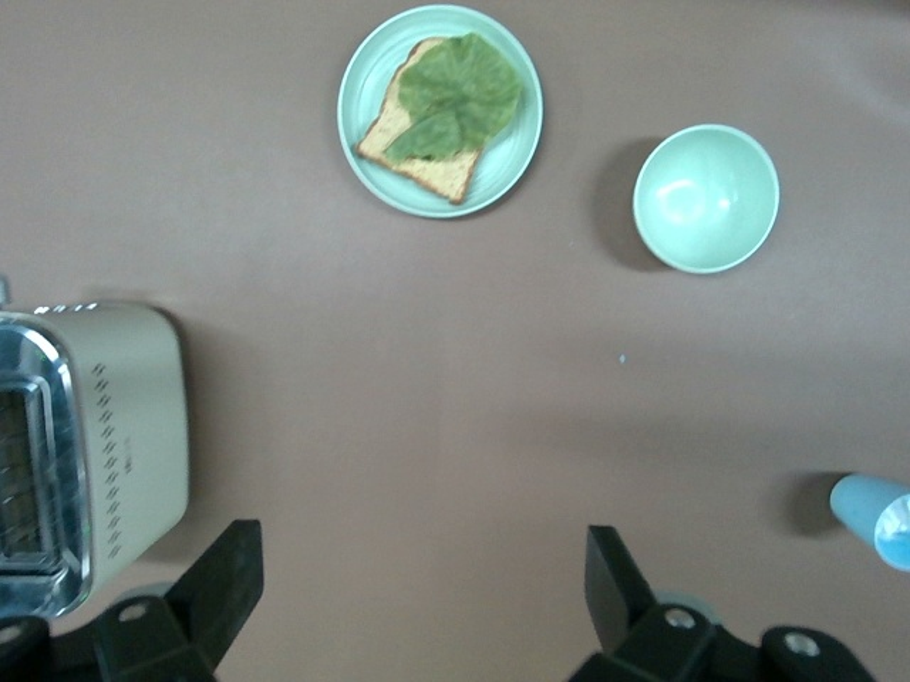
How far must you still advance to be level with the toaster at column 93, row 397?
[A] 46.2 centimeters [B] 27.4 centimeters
B
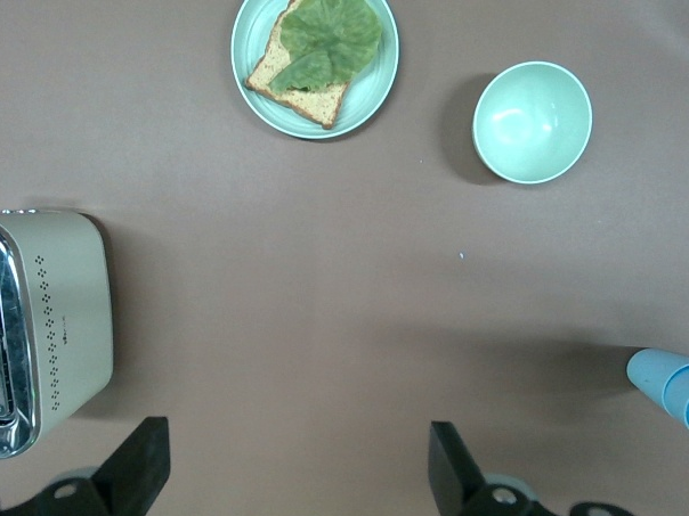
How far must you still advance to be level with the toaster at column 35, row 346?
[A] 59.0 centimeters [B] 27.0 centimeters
B
